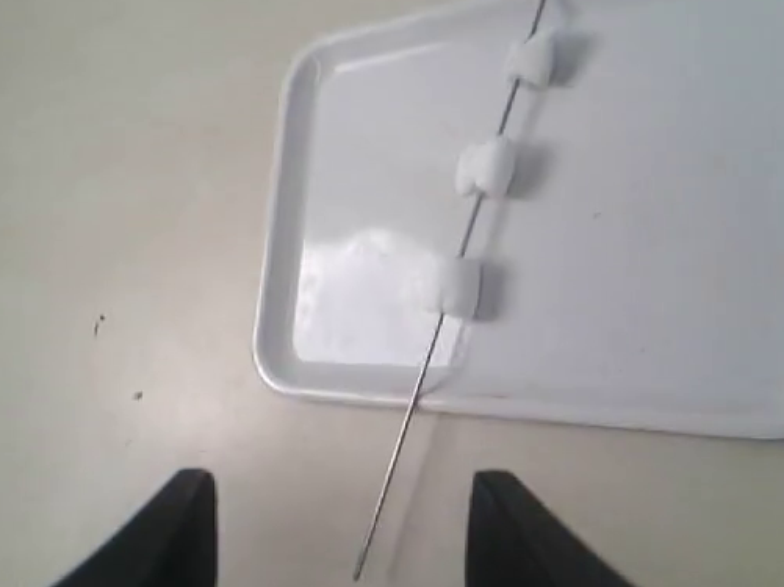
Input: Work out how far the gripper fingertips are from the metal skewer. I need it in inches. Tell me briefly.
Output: 10.5 inches away.
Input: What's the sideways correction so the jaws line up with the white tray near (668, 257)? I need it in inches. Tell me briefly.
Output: My estimate is 4.9 inches to the right.
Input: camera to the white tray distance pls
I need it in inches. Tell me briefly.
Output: It's about 11.5 inches away.
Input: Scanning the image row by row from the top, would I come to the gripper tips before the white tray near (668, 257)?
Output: No.
